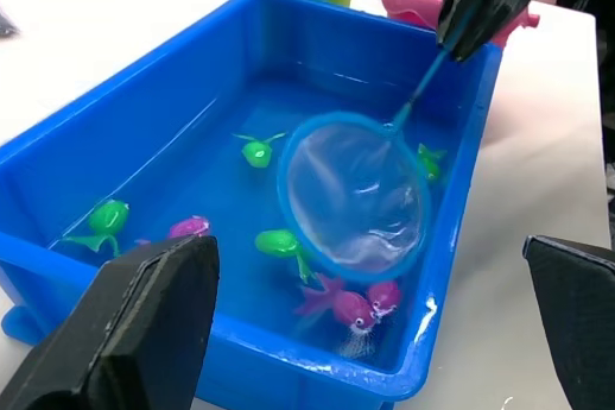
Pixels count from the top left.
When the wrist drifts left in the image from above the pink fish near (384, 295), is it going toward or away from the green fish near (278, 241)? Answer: toward
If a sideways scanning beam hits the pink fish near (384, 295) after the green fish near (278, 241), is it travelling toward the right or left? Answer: right
